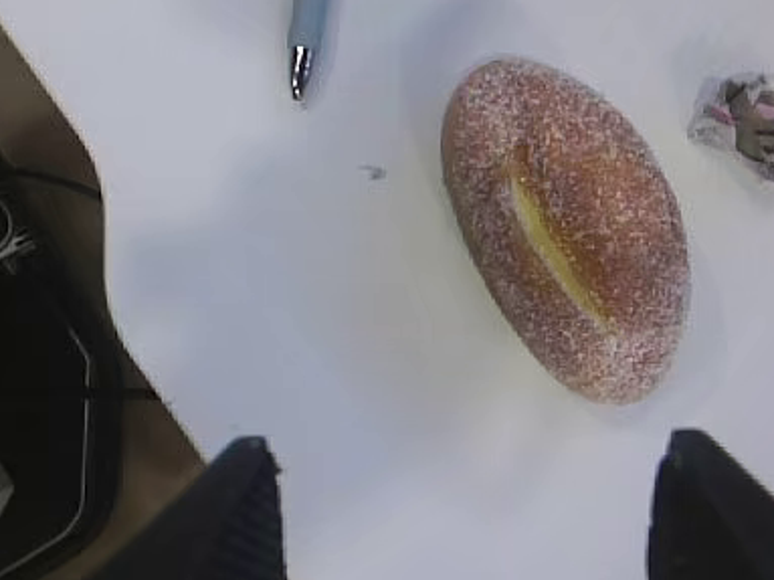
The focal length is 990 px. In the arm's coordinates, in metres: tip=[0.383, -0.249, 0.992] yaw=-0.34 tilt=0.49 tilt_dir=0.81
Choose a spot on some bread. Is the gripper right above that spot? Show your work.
Bread: pixel (564, 205)
Spot straight below the gripper: (313, 345)
Offset right in the picture ≈ 0.066 m
Offset up in the picture ≈ 0.044 m
Picture right, in the arm's axes = (cos(yaw), sin(yaw)) = (cos(-0.34), sin(-0.34)) = (0.943, -0.333)
Picture up, in the arm's axes = (-sin(yaw), cos(yaw)) = (0.333, 0.943)
Move = offset right × picture right + offset up × picture up = 0.066 × (0.943, -0.333) + 0.044 × (0.333, 0.943) = (0.077, 0.020) m
Target = tip + move = (0.383, -0.249) + (0.077, 0.020) = (0.460, -0.229) m
Distance to move = √(0.077² + 0.020²) = 0.080 m
Lined up (within 0.02 m)? 0.080 ≥ 0.02, so no
